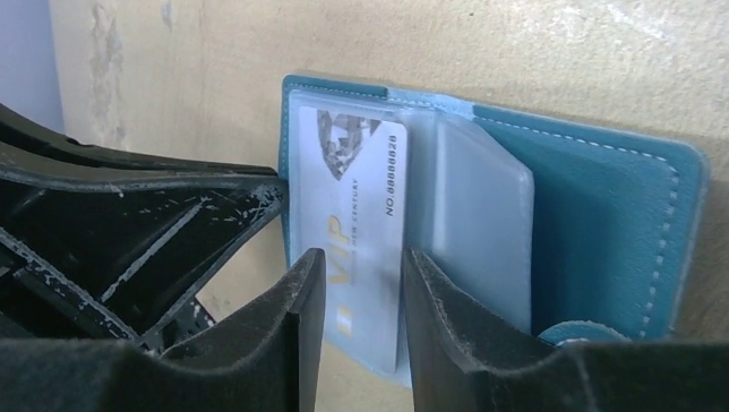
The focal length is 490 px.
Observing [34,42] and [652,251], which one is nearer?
[652,251]

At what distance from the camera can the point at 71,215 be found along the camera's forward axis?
0.163 m

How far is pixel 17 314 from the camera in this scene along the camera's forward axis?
0.511 feet

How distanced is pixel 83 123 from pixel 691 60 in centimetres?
53.9

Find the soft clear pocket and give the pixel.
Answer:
(480, 234)

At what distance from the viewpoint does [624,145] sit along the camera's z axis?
10.0 cm

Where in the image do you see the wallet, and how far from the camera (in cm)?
(605, 222), 10.7 cm

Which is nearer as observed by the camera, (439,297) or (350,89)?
(439,297)

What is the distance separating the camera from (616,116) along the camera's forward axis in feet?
0.357

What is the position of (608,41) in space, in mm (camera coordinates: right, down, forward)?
(54, -36, 107)

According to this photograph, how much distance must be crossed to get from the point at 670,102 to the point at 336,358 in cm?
16.4

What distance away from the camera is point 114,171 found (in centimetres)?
17.3

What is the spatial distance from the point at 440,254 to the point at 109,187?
111 mm

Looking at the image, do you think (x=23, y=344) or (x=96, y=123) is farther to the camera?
(x=96, y=123)

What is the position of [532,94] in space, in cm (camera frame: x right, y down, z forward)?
(4.2, -2.8, 12.3)

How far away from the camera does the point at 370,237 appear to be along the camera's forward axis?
0.521 ft

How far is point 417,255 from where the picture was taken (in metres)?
0.134

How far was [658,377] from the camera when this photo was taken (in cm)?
3.2
